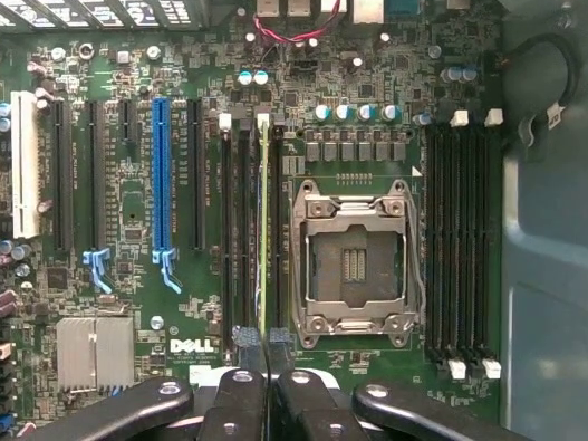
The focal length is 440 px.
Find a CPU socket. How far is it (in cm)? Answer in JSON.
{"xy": [352, 257], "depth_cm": 27.1}
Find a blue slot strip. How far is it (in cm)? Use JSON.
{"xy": [161, 179], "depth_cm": 26.7}
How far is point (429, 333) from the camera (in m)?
0.269
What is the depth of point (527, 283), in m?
0.250
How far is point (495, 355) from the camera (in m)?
0.267
